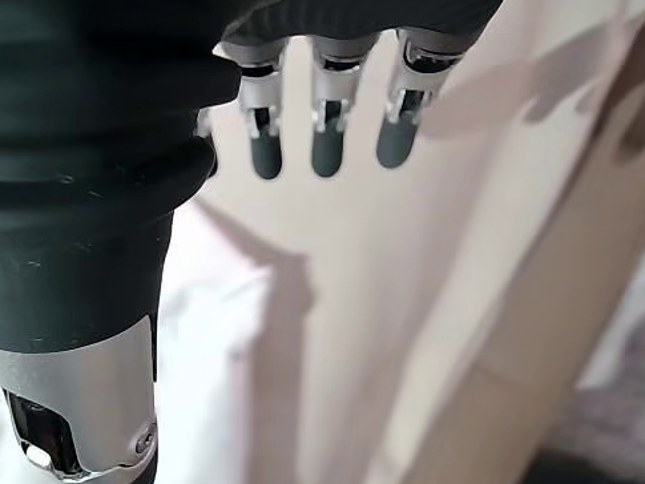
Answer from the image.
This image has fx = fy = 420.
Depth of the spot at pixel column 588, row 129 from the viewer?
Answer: 276 millimeters.
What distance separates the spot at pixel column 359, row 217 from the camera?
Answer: Around 253 millimeters.
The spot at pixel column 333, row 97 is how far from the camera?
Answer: I'd say 156 millimeters.
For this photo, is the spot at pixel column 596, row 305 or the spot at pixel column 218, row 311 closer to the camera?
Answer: The spot at pixel column 218, row 311.
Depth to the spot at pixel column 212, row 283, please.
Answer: I'd estimate 234 millimeters.
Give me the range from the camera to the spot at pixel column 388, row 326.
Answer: The depth is 262 millimeters.
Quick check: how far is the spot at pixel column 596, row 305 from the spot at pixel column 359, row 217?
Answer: Looks like 167 millimeters.
